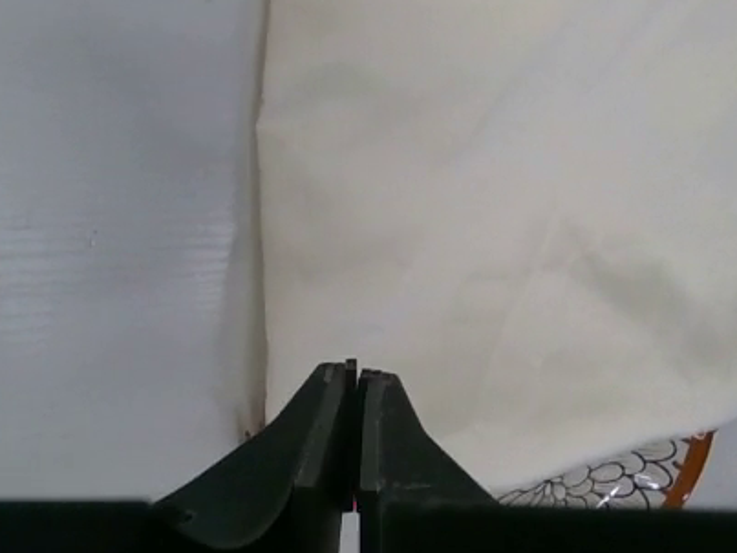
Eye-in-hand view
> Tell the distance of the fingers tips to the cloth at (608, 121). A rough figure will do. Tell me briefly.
approx 216mm
